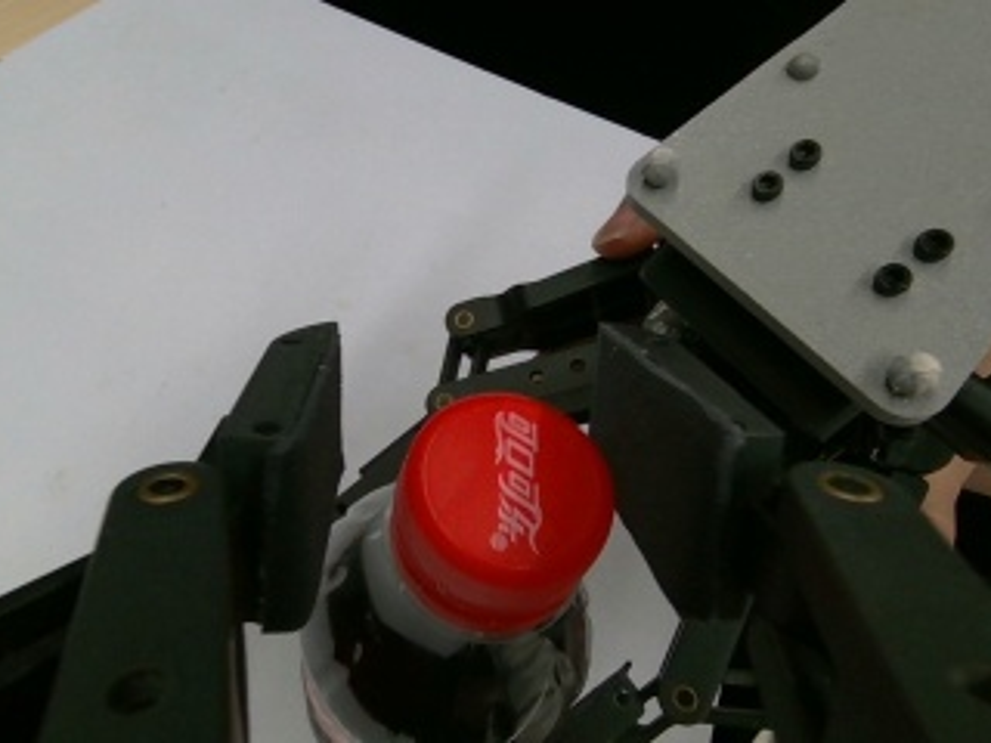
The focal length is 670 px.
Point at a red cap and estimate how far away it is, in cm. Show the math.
Position in the image: (500, 524)
Opposite edges: (446, 618), (550, 410)
Span in the image = √((550 - 446)² + (618 - 410)²) = 233 px
Actual span ≈ 3.2 cm
Depth = focal length · actual span / span in the image = 670 · 3.2 / 233 = 9.2 cm
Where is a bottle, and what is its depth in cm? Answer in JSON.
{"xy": [447, 633], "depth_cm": 9.6}
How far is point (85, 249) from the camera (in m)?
0.337
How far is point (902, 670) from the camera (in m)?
0.050
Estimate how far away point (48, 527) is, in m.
0.264
